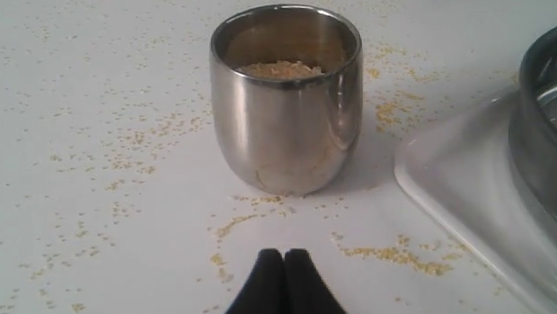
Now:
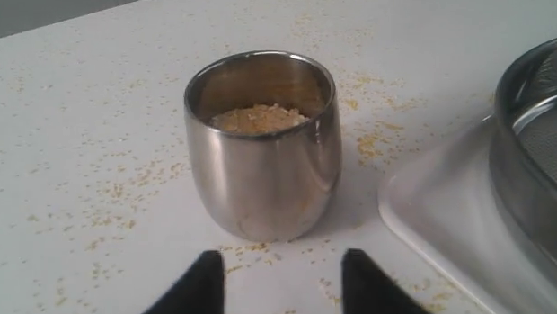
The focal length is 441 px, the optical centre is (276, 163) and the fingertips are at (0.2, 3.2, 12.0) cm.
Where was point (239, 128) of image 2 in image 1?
[264, 76]
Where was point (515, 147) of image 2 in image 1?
[539, 118]
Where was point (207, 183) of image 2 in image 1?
[229, 131]
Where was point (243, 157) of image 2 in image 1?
[266, 104]
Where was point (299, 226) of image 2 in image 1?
[315, 180]
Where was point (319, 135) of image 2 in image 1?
[341, 95]
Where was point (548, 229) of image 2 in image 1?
out of view
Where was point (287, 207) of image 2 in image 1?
[305, 159]
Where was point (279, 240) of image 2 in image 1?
[294, 194]
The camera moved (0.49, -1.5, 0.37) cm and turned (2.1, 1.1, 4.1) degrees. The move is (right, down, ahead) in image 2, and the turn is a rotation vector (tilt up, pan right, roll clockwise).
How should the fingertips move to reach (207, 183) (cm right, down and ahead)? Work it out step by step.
Match in image 1: (229, 131)
Lens distortion: small
Without the rotation = (229, 131) rotated by (-2.1, -1.1, -4.1) degrees = (219, 151)
Parallax in y = 151 - 183 = -32 px
Pixels from centre = 151 - 163 = -12 px
Depth = (focal length * move down - pixels from centre * move ahead) / parallax = (441 * (-1.5) - (-12) * 0.37) / (-32) = (-661.5 - (-4.44)) / (-32) = -657.06 / (-32) = 20.5 cm
Right of the camera = (x - centre x) * depth / focal length = (207 - 276) * 20.5 / 441 = -3.2 cm
Down from the camera = (y - centre y) * depth / focal length = (183 - 163) * 20.5 / 441 = 0.9 cm
Offset = (right, down, depth) - fingertips = (-3.2, 0.9, 20.5) - (0.2, 3.2, 12.0) = (-3.4, -2.3, 8.5) cm
Would closing now pinch that exact spot? no
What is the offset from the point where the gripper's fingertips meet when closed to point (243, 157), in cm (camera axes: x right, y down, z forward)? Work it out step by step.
Match in image 1: (266, 104)
Lens distortion: small
Without the rotation = (266, 104) rotated by (-2.1, -1.1, -4.1) degrees = (254, 121)
Parallax in y = 121 - 157 = -36 px
Pixels from centre = 121 - 163 = -42 px
Depth = (focal length * move down - pixels from centre * move ahead) / parallax = (441 * (-1.5) - (-42) * 0.37) / (-36) = (-661.5 - (-15.54)) / (-36) = -645.96 / (-36) = 17.9 cm
Right of the camera = (x - centre x) * depth / focal length = (243 - 276) * 17.9 / 441 = -1.3 cm
Down from the camera = (y - centre y) * depth / focal length = (157 - 163) * 17.9 / 441 = -0.2 cm
Offset = (right, down, depth) - fingertips = (-1.3, -0.2, 17.9) - (0.2, 3.2, 12.0) = (-1.5, -3.4, 5.9) cm
Would closing now pinch that exact spot? no
